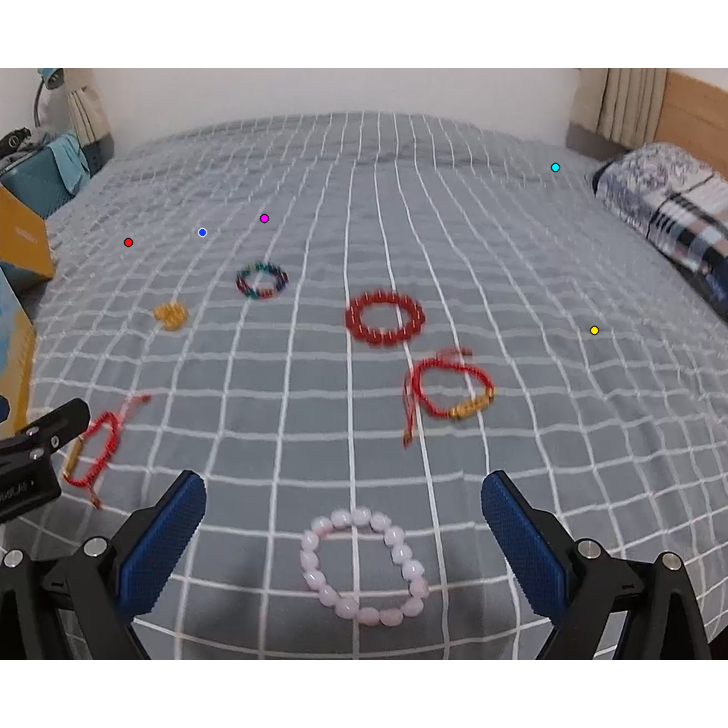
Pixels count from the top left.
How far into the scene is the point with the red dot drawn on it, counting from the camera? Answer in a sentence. From the viewpoint of this photo, the point with the red dot drawn on it is 0.467 metres away.
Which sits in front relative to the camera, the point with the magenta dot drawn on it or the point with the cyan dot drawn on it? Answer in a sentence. Of the point with the cyan dot drawn on it and the point with the magenta dot drawn on it, the one nearer the lens is the point with the magenta dot drawn on it.
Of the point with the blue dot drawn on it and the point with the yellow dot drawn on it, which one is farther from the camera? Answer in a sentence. In this photo, of the point with the yellow dot drawn on it and the point with the blue dot drawn on it, the more distant one is the point with the blue dot drawn on it.
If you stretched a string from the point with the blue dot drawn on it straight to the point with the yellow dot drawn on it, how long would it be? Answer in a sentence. The actual distance between the point with the blue dot drawn on it and the point with the yellow dot drawn on it is close to 0.554 metres.
